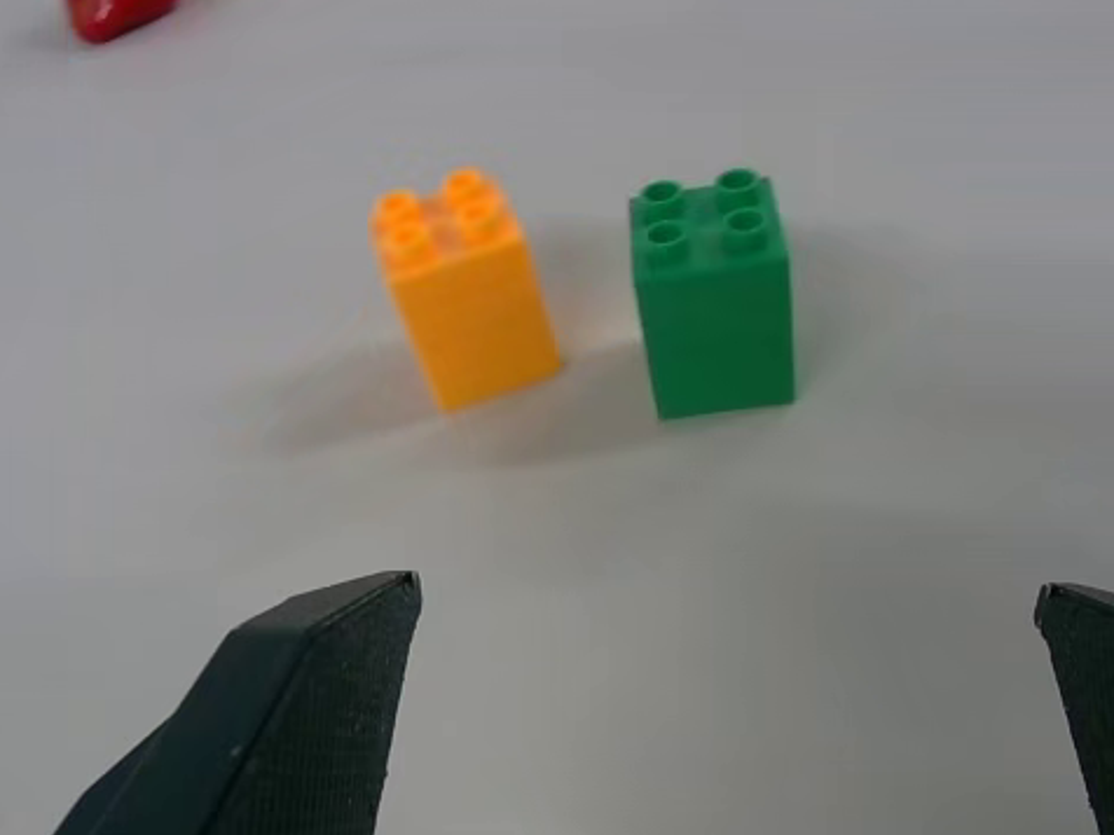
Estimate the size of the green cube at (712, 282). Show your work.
Physical size: about 5.0 cm
Opposite edges: (700, 188), (730, 410)
Apparent size = sqrt((730 - 700)^2 + (410 - 188)^2) = 224 px
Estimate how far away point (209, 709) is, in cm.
6.7
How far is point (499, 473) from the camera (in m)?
0.21
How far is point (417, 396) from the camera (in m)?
0.23
